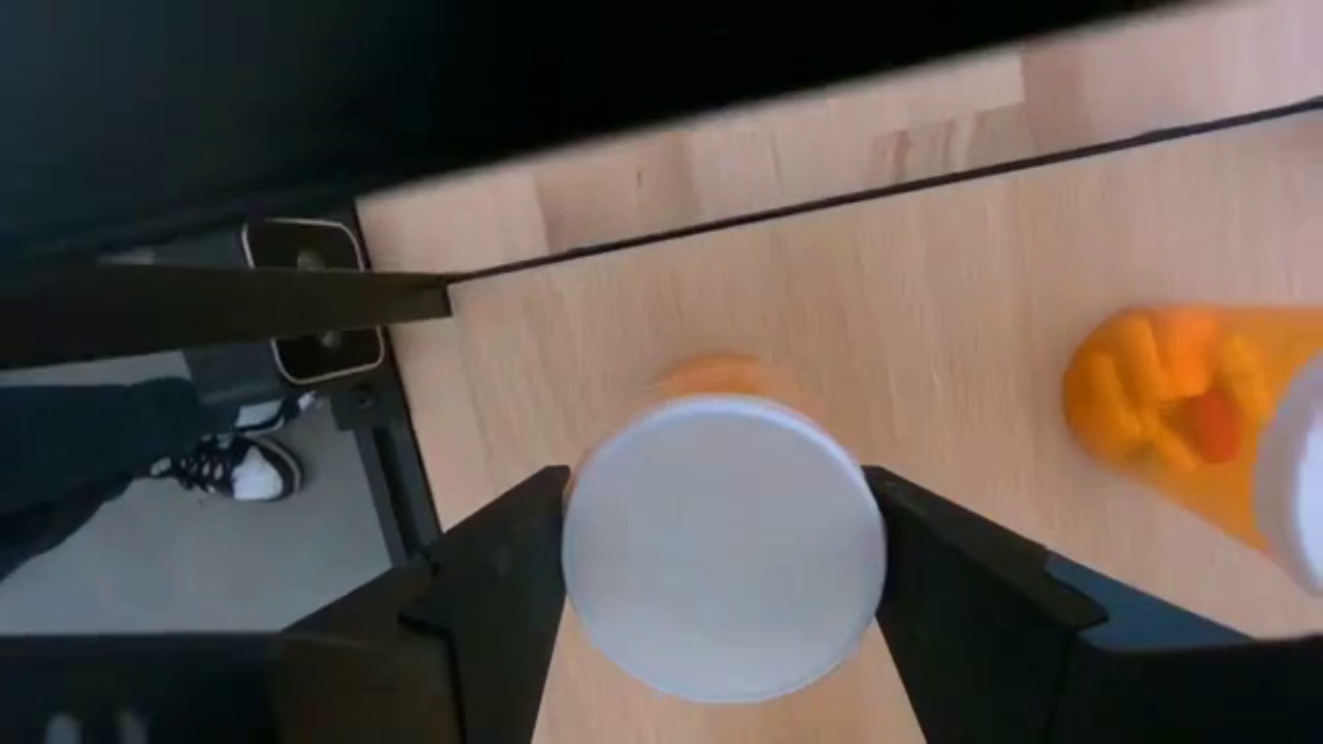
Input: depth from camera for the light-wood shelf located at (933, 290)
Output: 144 millimeters.
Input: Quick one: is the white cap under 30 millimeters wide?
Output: Nope.
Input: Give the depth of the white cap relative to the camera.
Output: 90 millimeters.
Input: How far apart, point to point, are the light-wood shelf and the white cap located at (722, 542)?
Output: 85 millimeters.
